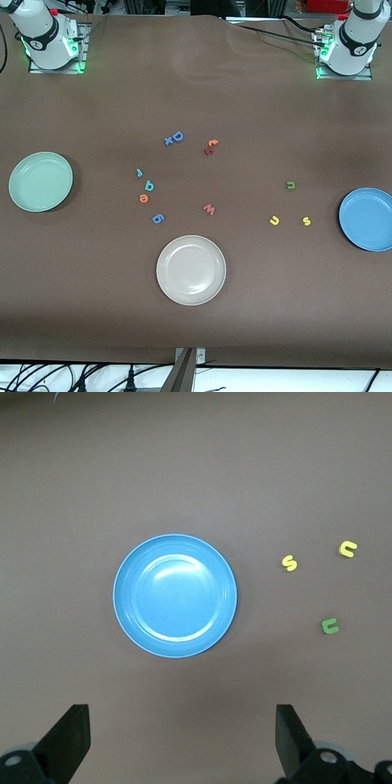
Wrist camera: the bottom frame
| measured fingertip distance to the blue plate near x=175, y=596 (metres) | 0.363 |
